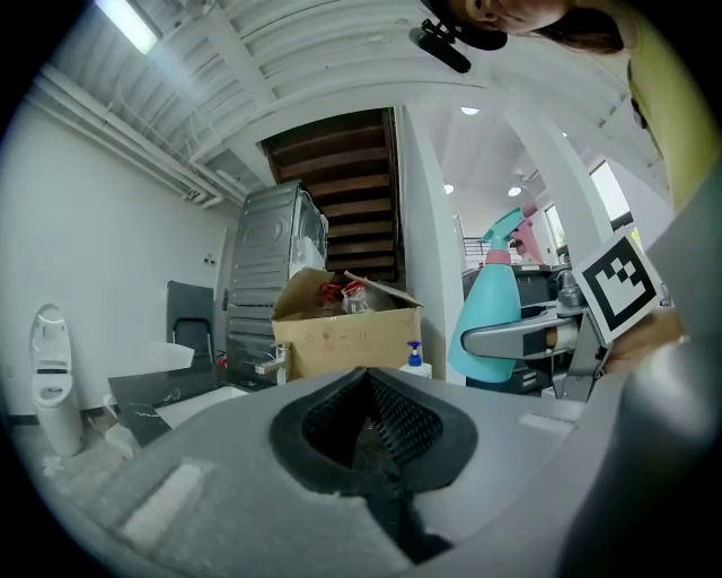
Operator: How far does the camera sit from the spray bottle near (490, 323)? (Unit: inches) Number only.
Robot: 5.9
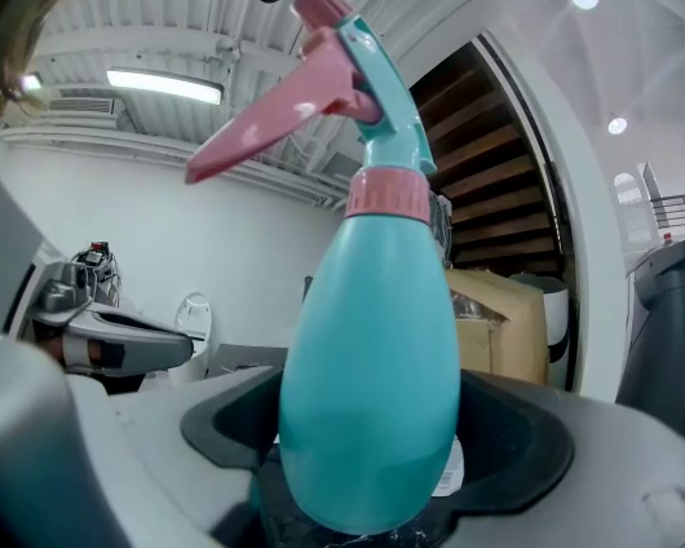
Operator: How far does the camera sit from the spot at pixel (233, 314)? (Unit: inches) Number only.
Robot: 86.2
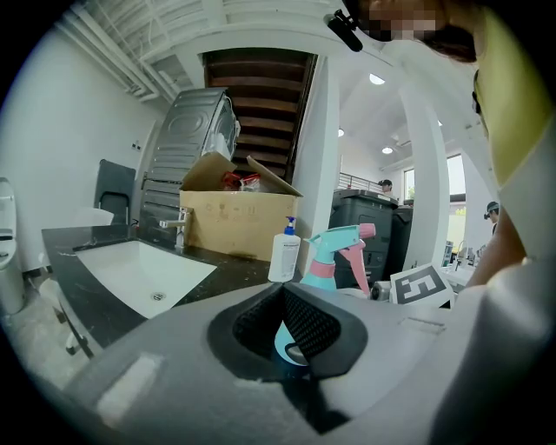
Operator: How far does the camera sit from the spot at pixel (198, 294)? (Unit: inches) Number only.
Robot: 9.3
